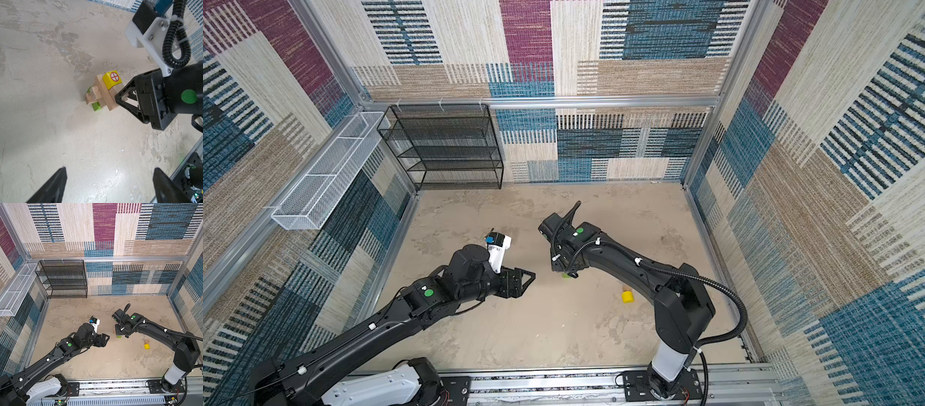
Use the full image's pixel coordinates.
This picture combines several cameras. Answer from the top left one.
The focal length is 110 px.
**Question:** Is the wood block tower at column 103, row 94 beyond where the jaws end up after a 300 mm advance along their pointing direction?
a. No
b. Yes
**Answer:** a. No

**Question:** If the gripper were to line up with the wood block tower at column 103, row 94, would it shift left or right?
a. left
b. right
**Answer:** a. left

